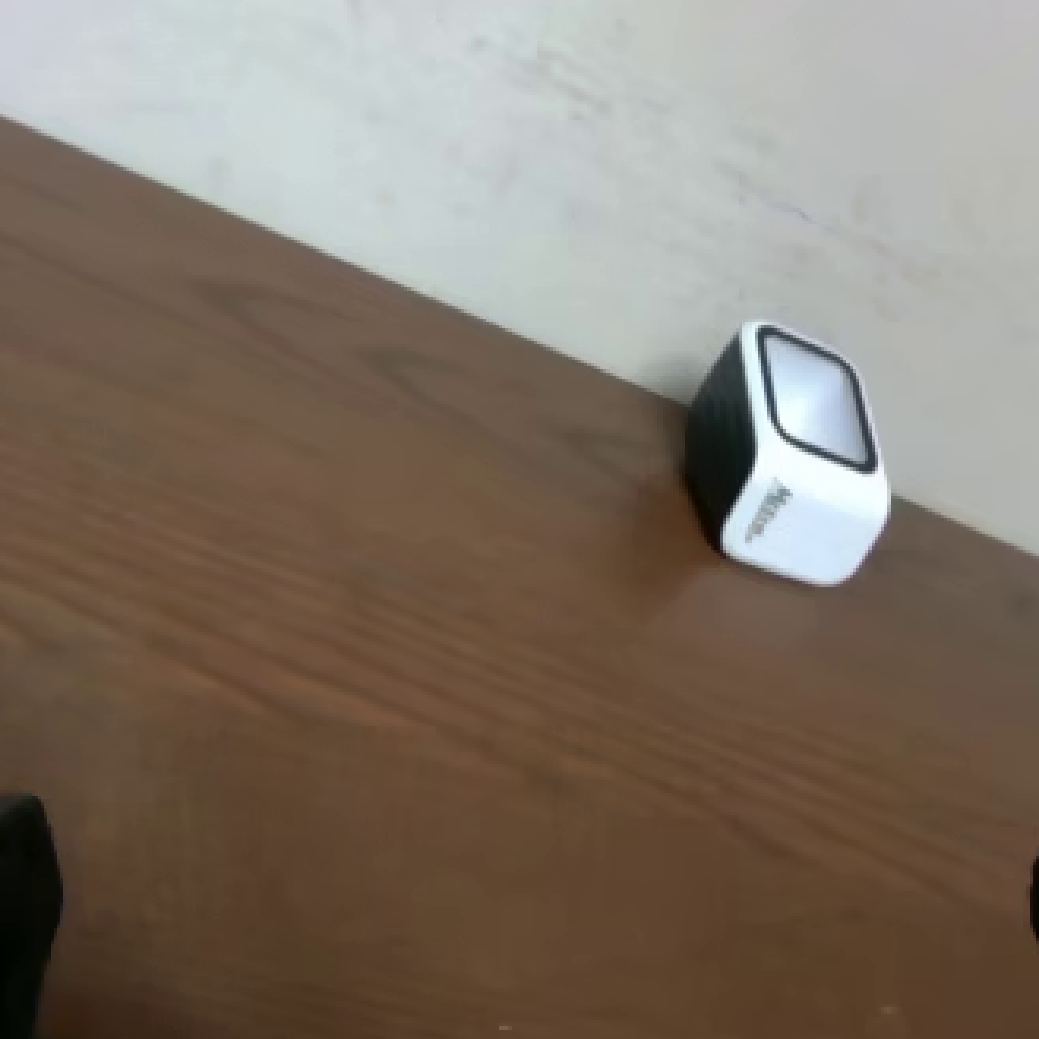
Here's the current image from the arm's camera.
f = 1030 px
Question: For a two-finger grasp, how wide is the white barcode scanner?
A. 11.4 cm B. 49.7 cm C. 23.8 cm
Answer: A

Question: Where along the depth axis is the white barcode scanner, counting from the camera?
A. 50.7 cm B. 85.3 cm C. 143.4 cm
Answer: A

